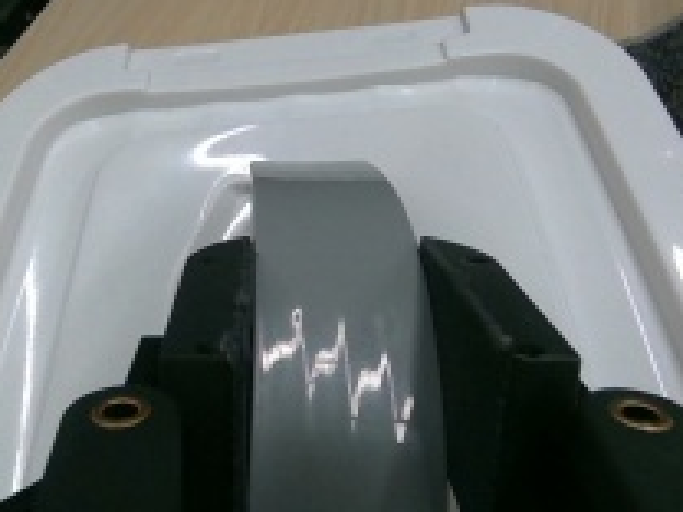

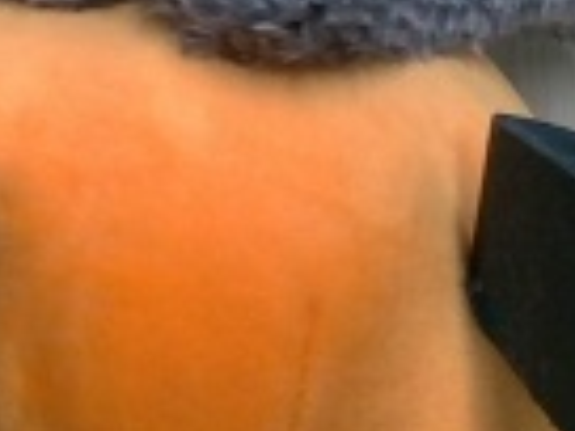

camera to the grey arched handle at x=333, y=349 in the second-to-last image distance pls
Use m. 0.091 m
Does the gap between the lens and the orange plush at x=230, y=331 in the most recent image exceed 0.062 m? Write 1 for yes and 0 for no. 1
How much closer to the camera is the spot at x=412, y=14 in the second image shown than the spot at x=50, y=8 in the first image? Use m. 0.393 m
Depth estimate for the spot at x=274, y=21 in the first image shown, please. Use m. 0.470 m
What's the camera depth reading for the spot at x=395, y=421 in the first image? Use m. 0.089 m
